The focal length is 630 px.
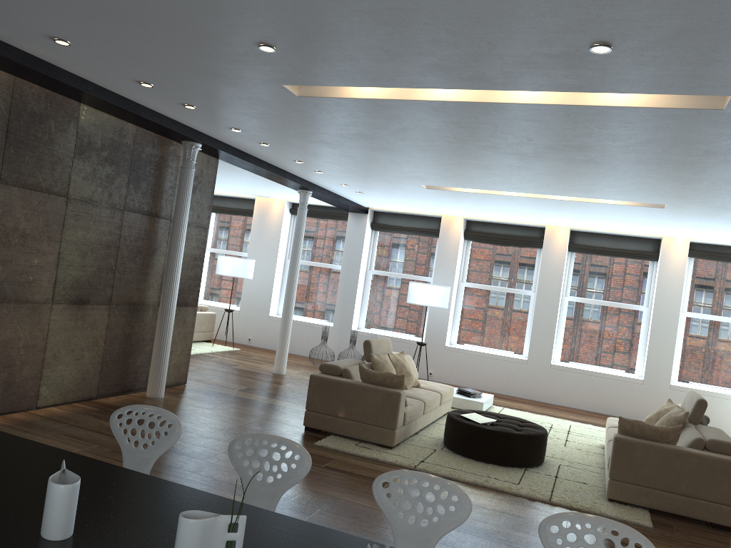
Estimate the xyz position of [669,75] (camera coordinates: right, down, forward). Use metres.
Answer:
(1.70, -1.11, 3.54)

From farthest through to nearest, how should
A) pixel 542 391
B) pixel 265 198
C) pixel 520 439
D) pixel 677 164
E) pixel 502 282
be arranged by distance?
pixel 265 198 > pixel 502 282 > pixel 542 391 > pixel 520 439 > pixel 677 164

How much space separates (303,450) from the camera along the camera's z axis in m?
2.91

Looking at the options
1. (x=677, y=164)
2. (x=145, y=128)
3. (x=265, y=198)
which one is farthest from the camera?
(x=265, y=198)

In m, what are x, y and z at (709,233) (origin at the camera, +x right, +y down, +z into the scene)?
(4.97, -0.58, 9.13)

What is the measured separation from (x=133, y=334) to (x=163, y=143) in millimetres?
2150

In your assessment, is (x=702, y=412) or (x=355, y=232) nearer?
(x=702, y=412)

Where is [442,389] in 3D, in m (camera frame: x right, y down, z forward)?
(0.98, 1.48, 8.10)

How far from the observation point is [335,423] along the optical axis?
6.41 metres

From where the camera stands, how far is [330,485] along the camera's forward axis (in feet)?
16.2

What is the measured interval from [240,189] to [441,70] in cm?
838

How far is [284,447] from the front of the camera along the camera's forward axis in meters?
5.81

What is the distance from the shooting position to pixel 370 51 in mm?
3826

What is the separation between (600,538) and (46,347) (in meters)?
5.26

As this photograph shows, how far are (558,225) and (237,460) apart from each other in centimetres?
893

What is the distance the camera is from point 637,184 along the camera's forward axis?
651 cm

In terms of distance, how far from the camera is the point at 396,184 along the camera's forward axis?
28.5 ft

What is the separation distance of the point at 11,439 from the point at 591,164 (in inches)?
203

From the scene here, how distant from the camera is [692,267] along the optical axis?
10.4 metres

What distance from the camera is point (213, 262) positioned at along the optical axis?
1357cm

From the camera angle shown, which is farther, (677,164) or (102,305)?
(102,305)

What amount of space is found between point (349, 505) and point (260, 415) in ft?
8.49
